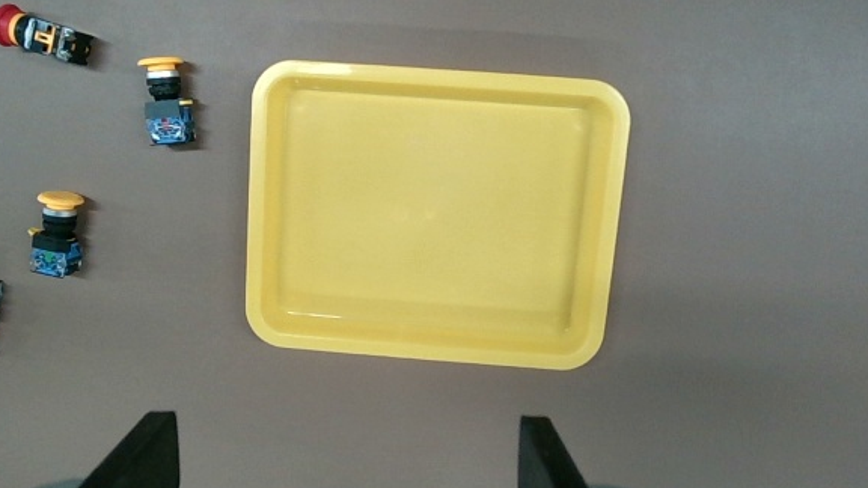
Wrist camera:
gripper-frame offset to the yellow tray @ column 436, row 80 in centimeters? Format: JSON Count right and down and forward as positive. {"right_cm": 5.1, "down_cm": -13.9, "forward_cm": 37.0}
